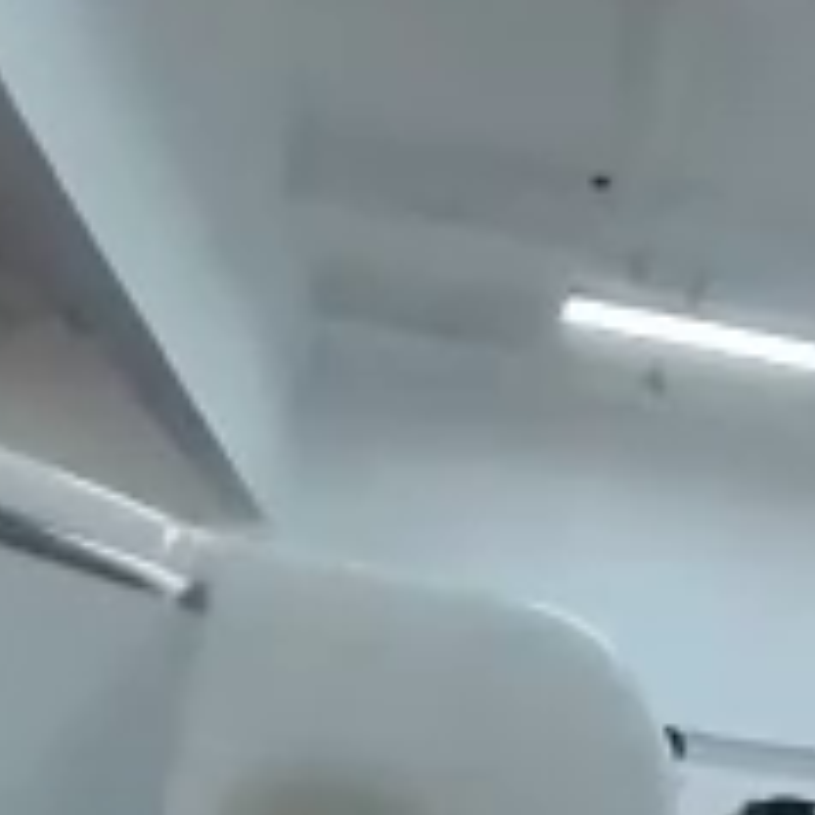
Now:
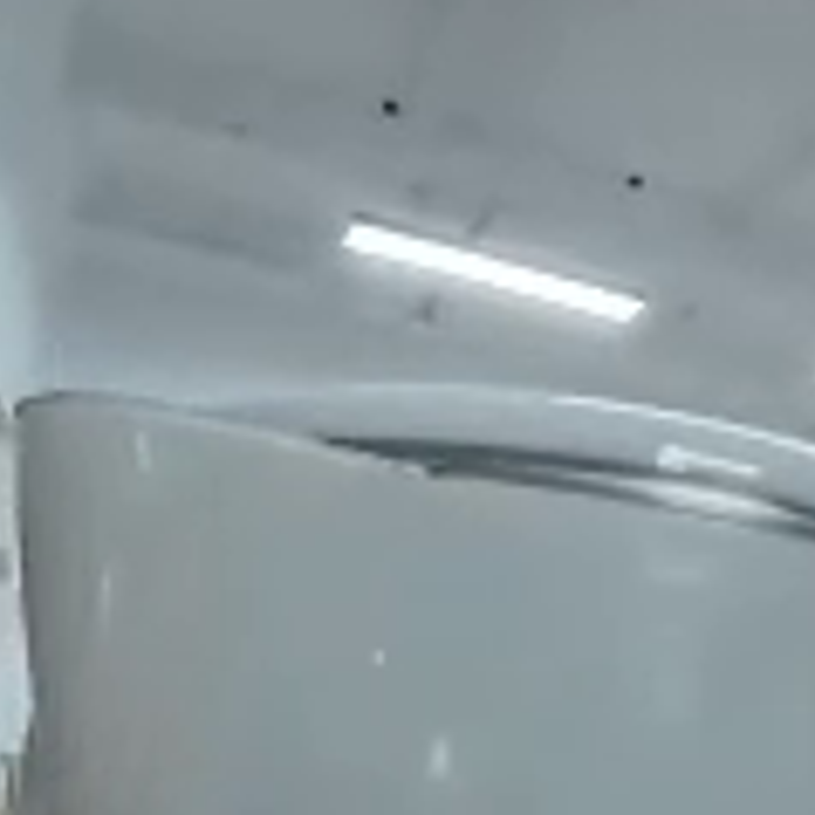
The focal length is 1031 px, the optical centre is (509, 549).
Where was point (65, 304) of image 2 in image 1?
[305, 394]
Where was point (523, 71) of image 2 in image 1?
[724, 133]
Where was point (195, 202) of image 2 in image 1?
[421, 288]
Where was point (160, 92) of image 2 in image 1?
[378, 186]
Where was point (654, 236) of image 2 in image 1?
out of view
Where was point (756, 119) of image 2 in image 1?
out of view
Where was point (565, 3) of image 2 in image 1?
[755, 60]
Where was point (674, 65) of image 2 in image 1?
out of view
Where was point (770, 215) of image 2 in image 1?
out of view
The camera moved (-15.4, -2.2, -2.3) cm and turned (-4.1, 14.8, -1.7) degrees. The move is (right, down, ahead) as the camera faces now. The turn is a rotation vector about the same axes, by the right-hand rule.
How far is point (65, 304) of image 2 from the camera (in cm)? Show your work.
Match in image 1: (305, 394)
Lens distortion: too large to triangulate
Depth by eye ≈ 465.7 cm
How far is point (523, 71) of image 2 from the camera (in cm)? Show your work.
Match in image 1: (724, 133)
Lens distortion: too large to triangulate
Depth by eye ≈ 369.4 cm
